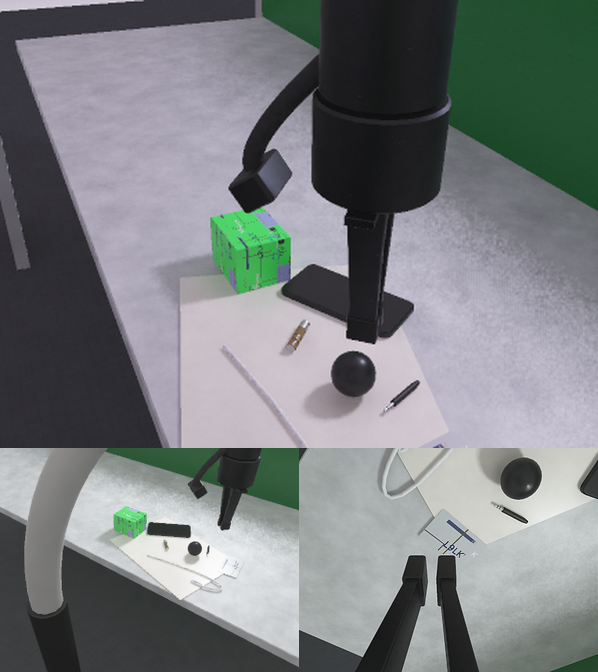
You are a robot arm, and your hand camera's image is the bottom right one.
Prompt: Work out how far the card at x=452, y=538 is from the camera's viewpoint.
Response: 27.7 cm from the camera.

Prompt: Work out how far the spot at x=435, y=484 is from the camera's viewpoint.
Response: 23.5 cm from the camera.

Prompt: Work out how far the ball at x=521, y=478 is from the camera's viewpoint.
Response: 19.3 cm from the camera.

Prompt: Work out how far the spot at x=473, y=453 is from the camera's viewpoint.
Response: 21.6 cm from the camera.

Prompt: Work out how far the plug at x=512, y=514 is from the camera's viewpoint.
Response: 25.1 cm from the camera.

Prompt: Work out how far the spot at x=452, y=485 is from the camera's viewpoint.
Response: 23.5 cm from the camera.

